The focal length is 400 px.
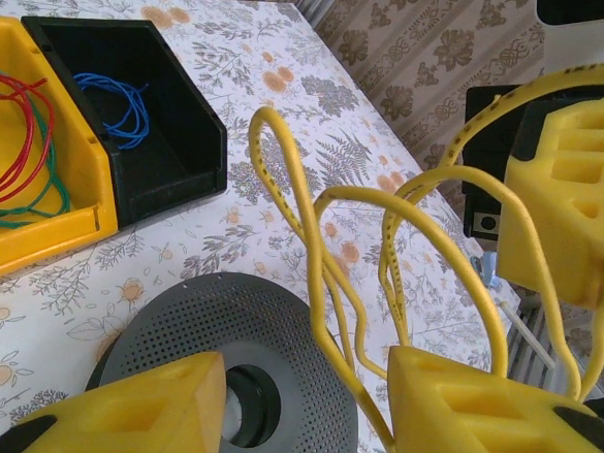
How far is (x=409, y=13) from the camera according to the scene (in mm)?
703

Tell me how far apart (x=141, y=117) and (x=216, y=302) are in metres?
0.23

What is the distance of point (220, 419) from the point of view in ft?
0.29

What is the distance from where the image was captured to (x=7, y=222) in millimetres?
299

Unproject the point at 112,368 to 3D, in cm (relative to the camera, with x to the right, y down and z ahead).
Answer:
(-11.7, 8.8, 24.5)

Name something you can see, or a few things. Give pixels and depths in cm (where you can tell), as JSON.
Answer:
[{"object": "yellow bin", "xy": [86, 221], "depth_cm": 30.4}, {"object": "black bin", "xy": [179, 179]}, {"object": "dark perforated ring", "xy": [199, 314]}, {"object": "thin yellow cord", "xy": [405, 205]}, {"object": "blue coil", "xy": [117, 108], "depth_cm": 40.9}]

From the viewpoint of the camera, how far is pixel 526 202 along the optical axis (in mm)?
98

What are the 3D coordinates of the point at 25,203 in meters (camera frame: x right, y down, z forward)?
(-0.222, -0.018, 0.316)

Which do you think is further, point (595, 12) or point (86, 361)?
point (86, 361)

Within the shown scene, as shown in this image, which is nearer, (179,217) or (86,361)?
(86,361)

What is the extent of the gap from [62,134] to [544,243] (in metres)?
0.34

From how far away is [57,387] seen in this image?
0.912 feet

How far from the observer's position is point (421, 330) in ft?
1.74

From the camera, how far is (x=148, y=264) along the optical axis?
1.179 ft

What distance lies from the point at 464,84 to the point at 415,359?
71.5cm

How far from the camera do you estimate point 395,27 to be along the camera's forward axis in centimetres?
72.6

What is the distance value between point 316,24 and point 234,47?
0.913 ft

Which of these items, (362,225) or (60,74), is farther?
(362,225)
